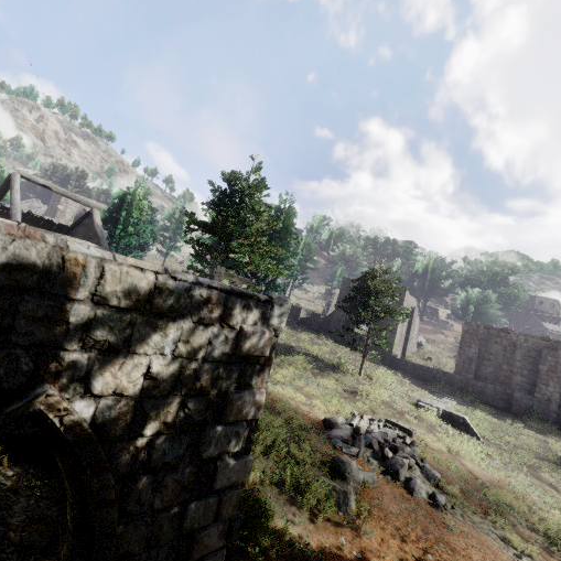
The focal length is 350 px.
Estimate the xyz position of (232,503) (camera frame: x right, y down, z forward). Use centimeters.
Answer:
(-66, 292, 477)

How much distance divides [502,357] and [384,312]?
1180 centimetres

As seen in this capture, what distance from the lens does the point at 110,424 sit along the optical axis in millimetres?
3328

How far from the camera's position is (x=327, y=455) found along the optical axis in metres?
11.6

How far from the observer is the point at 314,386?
18.9m

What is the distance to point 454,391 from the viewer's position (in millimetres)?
28569

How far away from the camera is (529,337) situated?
27912 millimetres

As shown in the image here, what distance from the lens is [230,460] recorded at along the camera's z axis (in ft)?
15.4

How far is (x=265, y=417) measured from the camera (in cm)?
1238

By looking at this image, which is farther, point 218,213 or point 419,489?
point 218,213

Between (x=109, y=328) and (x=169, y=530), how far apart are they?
8.50ft

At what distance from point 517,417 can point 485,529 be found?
18.5 m

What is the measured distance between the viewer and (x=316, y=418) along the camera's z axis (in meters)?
14.6

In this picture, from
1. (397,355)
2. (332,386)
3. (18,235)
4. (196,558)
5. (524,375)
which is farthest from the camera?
(397,355)

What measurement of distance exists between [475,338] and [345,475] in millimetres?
23504

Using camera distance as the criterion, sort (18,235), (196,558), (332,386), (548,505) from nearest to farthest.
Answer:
(18,235) < (196,558) < (548,505) < (332,386)

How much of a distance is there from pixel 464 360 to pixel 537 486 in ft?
45.5

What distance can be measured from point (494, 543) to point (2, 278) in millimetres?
13449

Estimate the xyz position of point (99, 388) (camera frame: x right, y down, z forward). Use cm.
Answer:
(-167, 99, 318)

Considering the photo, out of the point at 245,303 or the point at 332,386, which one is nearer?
the point at 245,303

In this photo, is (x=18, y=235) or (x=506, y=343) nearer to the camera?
(x=18, y=235)

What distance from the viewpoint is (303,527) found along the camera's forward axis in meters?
8.18

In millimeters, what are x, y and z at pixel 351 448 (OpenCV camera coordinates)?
(2312, 5615, 12468)
